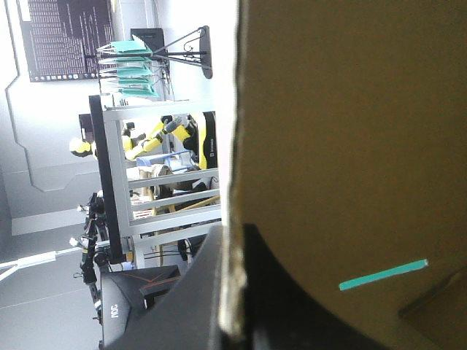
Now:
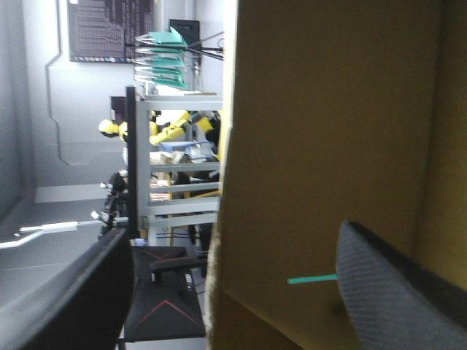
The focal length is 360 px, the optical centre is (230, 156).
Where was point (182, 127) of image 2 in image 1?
[157, 137]
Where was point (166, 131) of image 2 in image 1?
[141, 144]
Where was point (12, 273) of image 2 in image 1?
out of view
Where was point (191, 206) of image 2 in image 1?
[178, 220]
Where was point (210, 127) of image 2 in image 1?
[187, 135]
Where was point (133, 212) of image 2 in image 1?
[116, 234]
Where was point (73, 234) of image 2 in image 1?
[52, 265]
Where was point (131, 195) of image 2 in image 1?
[110, 215]
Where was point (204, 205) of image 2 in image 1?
[192, 217]
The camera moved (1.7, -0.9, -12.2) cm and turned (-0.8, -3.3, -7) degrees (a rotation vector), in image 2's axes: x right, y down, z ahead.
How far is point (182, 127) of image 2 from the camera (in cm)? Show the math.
In image 1: (157, 137)
Lens distortion: small
Corrected for the turn = (157, 137) rotated by (0.8, 3.3, 7) degrees = (181, 125)
Parallax in y = 125 - 127 = -2 px, too small to triangulate
Estimated depth ≈ 299.7 cm
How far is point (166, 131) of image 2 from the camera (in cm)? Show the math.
In image 1: (141, 144)
Lens distortion: small
Corrected for the turn = (141, 144) rotated by (0.8, 3.3, 7) degrees = (165, 130)
Parallax in x = 165 - 166 = -1 px, too small to triangulate
Estimated depth ≈ 305.8 cm
